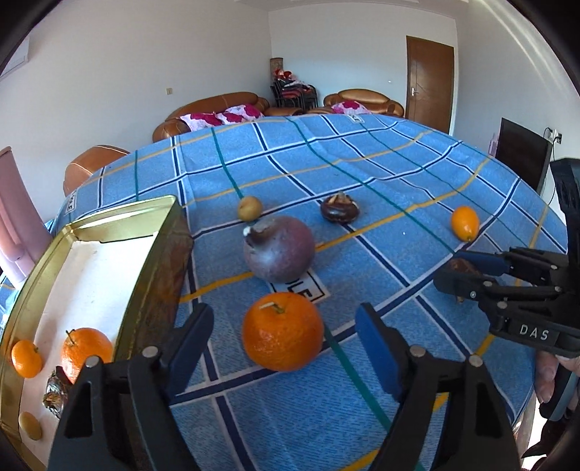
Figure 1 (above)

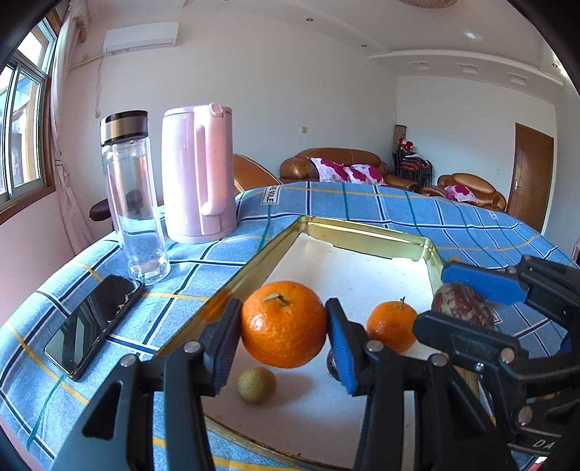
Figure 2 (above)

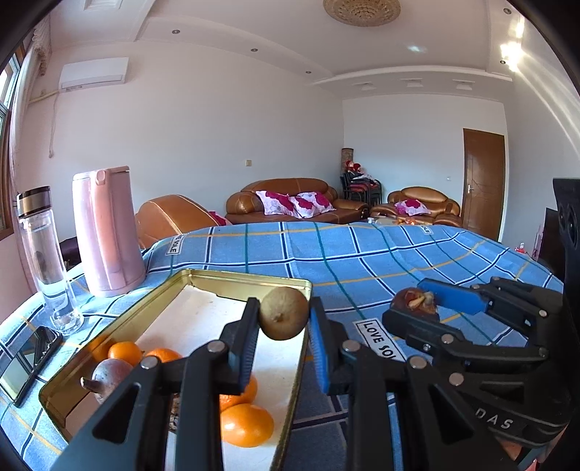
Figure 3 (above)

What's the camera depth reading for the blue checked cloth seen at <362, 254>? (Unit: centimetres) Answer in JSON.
{"estimate_cm": 45.2}
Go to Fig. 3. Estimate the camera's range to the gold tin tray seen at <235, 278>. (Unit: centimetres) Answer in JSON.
{"estimate_cm": 29.7}
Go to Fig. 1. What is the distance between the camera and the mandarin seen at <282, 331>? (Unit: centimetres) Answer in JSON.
{"estimate_cm": 10.1}
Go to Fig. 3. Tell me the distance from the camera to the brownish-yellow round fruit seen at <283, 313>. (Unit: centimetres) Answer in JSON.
{"estimate_cm": 10.1}
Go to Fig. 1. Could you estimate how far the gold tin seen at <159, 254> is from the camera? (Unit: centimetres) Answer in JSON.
{"estimate_cm": 13.8}
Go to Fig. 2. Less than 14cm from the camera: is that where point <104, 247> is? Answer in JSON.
{"estimate": false}
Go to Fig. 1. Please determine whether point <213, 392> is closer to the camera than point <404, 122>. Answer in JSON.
{"estimate": true}
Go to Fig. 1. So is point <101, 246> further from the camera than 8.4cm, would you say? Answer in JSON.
{"estimate": true}
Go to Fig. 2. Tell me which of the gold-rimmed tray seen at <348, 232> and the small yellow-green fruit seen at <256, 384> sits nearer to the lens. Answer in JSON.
{"estimate": "small yellow-green fruit"}
